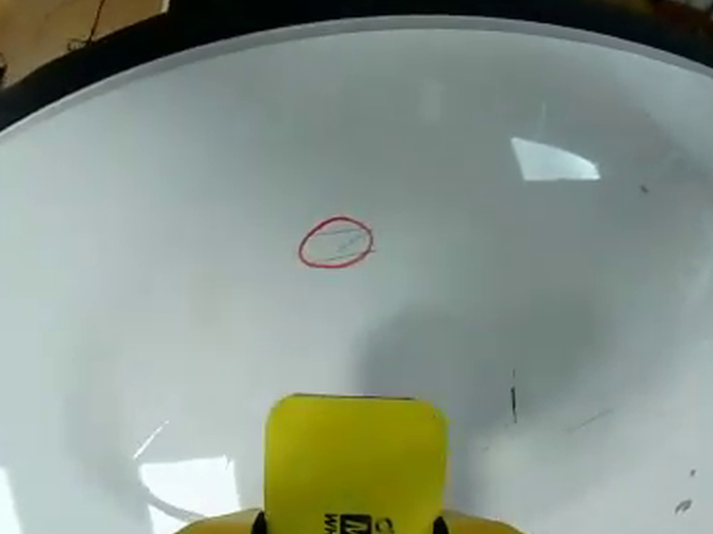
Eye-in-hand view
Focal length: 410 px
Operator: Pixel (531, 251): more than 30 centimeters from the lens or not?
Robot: No.
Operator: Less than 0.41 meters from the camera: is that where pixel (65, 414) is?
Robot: Yes.
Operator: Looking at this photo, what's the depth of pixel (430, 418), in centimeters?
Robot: About 9 centimeters from the camera.
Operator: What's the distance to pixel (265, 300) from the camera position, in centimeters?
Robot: 19 centimeters, roughly.
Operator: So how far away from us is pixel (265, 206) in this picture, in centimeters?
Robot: I'd say 20 centimeters.
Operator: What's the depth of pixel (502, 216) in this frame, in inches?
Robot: I'd say 8 inches.
